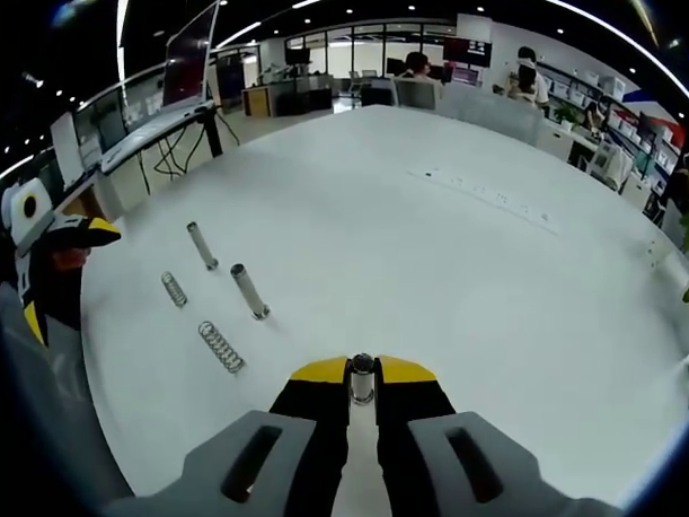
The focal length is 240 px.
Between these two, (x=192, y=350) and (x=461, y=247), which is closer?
(x=192, y=350)

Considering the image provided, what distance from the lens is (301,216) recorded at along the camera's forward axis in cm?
29.9

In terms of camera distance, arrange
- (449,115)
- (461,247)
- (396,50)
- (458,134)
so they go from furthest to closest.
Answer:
(396,50) → (449,115) → (458,134) → (461,247)

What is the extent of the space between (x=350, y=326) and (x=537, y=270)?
226 mm

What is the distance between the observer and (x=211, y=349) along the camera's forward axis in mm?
171

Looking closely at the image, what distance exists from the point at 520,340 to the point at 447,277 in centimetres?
9.7

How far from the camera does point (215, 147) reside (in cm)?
58.0

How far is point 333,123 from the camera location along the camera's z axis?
0.656m

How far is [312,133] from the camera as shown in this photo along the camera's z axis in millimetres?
580

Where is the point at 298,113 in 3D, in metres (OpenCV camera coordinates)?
(-0.949, -2.867, 4.069)

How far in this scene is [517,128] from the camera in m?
0.671

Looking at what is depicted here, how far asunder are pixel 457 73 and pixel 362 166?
304.1cm

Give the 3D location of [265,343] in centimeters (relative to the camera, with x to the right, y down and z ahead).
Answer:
(-6.4, 6.9, 17.7)

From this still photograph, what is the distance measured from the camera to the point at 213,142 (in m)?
0.568

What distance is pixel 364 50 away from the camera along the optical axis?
12.385 ft

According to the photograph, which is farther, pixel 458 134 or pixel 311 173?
pixel 458 134

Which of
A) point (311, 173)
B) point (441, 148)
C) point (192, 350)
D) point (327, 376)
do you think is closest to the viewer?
point (327, 376)

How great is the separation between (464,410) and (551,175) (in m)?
0.645

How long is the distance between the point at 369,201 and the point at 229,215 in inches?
7.89

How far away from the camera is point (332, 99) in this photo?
14.121ft

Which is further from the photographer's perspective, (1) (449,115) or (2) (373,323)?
(1) (449,115)

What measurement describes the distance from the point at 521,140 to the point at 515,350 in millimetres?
960

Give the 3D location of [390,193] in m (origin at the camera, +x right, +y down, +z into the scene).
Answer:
(0.066, -0.094, 0.332)
